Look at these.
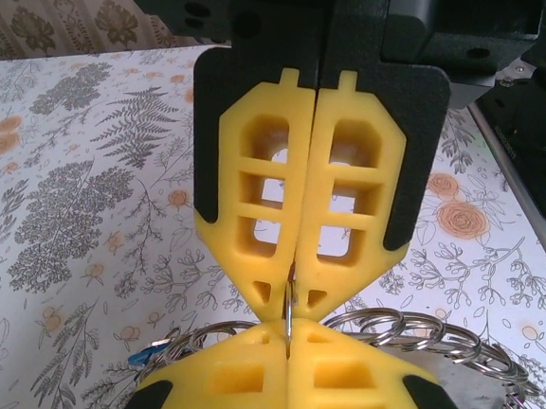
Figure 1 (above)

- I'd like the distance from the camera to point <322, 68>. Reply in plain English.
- From where the picture was taken, point <322, 68> is about 7.7 cm away.
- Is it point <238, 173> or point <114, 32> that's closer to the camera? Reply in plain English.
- Of point <238, 173> and point <114, 32>, the lower depth value goes to point <238, 173>.
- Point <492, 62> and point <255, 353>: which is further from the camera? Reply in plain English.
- Of point <492, 62> and point <255, 353>, the one sitting further away is point <492, 62>.
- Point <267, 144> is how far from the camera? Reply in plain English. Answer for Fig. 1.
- Point <267, 144> appears at a camera distance of 9.6 cm.
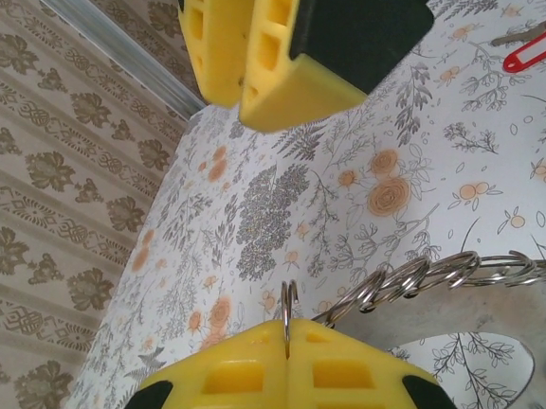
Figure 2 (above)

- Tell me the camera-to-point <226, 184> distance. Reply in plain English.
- Point <226, 184> has a depth from the camera of 51.8 cm.
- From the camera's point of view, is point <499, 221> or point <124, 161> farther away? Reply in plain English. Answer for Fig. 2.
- Of point <124, 161> and point <499, 221>, the one sitting further away is point <124, 161>.
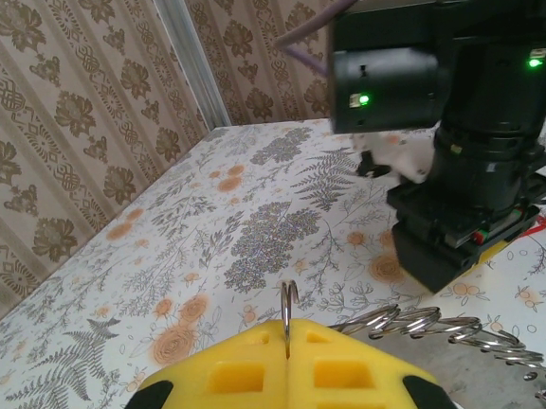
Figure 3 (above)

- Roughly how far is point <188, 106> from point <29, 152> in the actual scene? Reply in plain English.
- Between point <188, 106> and point <29, 152>, the distance is 34.4 cm.
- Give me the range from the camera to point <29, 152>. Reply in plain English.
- In this image, the depth of point <29, 152> is roughly 52.9 cm.
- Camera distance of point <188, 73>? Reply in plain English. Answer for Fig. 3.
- In camera coordinates, point <188, 73> has a depth of 78.7 cm.
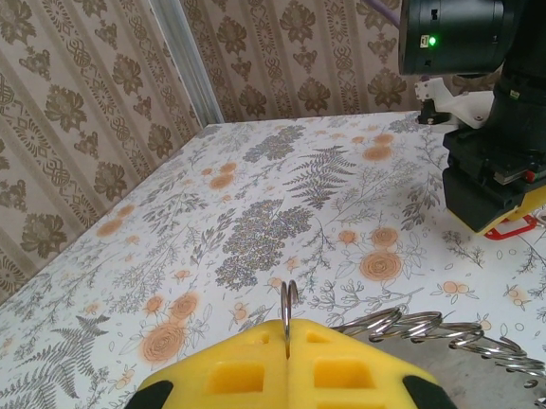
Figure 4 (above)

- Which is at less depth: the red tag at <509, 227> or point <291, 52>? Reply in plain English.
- In the comparison between the red tag at <509, 227> and point <291, 52>, the closer to the camera is the red tag at <509, 227>.
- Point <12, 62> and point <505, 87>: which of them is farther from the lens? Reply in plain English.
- Between point <12, 62> and point <505, 87>, the object deeper in the scene is point <12, 62>.
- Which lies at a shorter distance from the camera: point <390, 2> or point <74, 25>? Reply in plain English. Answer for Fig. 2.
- Between point <74, 25> and point <390, 2>, the nearer to the camera turns out to be point <390, 2>.
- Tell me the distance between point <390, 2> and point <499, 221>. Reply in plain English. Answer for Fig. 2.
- Point <390, 2> and point <499, 221> sit about 19.3 cm from each other.
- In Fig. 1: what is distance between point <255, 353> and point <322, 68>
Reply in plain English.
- The estimated distance from point <322, 68> to point <255, 353> is 6.0 cm.
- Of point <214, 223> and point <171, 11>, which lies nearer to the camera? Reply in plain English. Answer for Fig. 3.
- Comparing point <214, 223> and point <171, 11>, the smaller distance from the camera belongs to point <214, 223>.
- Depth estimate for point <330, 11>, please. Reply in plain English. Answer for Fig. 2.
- The distance from the camera to point <330, 11> is 9.4 cm.
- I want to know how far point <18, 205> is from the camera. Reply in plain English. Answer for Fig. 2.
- From where the picture was taken, point <18, 205> is about 53.7 cm away.
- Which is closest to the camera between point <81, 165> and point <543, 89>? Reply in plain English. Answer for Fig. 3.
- Comparing point <81, 165> with point <543, 89>, the nearer to the camera is point <543, 89>.
